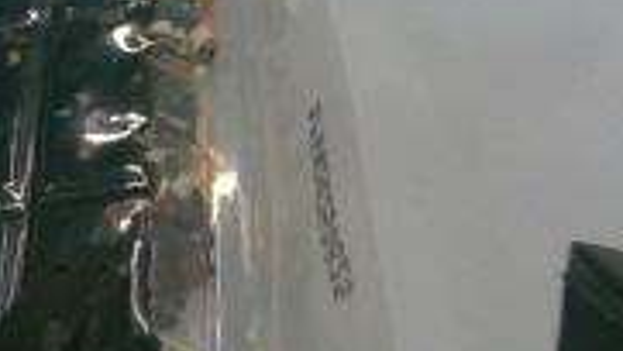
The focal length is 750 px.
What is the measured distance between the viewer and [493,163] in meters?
0.186

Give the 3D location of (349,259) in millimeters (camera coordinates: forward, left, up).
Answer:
(175, -9, -20)

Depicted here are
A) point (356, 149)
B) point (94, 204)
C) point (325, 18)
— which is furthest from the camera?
point (325, 18)

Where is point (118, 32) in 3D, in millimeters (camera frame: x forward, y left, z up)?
(191, 49, 36)

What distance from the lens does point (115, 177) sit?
16.7 cm

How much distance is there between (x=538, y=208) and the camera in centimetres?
17.9

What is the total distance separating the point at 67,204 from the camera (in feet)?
0.537

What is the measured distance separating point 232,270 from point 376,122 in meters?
0.054

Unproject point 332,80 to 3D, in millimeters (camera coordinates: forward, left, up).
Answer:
(203, -5, 25)

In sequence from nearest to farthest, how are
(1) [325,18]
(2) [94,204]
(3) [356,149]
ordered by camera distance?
(2) [94,204], (3) [356,149], (1) [325,18]

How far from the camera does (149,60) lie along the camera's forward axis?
0.610 feet

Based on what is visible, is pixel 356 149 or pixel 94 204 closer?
pixel 94 204

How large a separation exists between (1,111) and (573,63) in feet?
0.474

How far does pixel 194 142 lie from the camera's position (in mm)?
181

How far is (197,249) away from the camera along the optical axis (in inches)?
6.57

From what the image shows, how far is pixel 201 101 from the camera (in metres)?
0.190

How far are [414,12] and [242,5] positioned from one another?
4.9 cm

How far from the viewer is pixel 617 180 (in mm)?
182

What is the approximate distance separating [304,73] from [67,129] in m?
0.065

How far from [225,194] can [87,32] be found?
0.178 feet

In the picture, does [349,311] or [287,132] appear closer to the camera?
[349,311]

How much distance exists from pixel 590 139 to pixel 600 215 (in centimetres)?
2.1

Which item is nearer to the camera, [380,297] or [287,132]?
[380,297]
